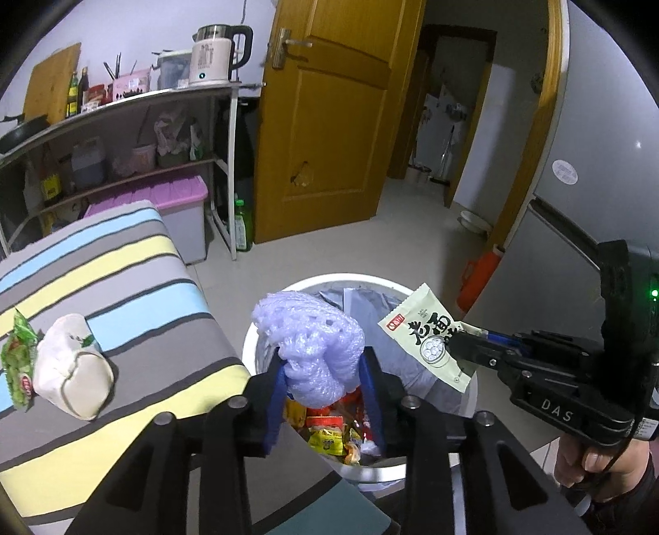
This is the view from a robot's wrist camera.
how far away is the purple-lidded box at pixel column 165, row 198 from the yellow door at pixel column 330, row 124 76.4cm
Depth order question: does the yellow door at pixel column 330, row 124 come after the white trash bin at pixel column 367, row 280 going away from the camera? yes
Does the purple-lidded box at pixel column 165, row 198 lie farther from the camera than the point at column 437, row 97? no
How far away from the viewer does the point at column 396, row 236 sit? 149.1cm
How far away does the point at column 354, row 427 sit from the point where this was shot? 32.9cm
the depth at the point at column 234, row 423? 6.5cm
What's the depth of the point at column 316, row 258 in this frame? 116.9cm
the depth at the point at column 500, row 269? 50.1cm
